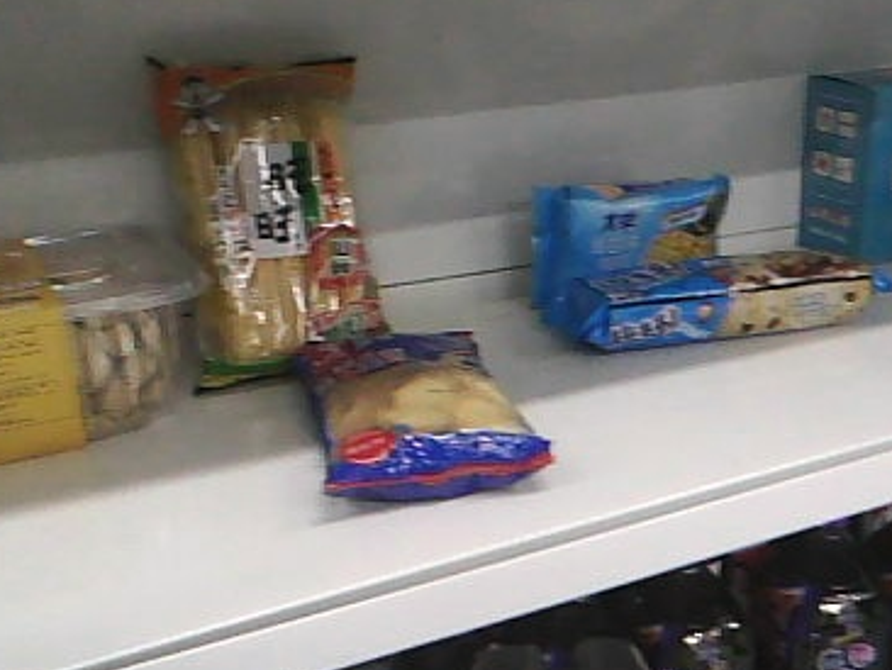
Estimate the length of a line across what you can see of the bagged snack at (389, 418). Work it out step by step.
True span ~ 10.5 cm
Endpoints: (321, 425), (513, 406)
Apparent span = sqrt((513 - 321)**2 + (425 - 406)**2) = 193 px
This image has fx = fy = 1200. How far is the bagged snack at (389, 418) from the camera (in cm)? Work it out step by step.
Distance from the camera = focal length * true span / apparent span = 1200 * 10.5 / 193 = 65.3 cm
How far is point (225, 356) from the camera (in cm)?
74.9
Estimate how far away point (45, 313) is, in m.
0.630
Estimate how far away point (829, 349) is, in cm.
80.6
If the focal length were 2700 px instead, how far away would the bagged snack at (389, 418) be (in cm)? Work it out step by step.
Distance from the camera = focal length * true span / apparent span = 2700 * 10.5 / 193 = 146.9 cm
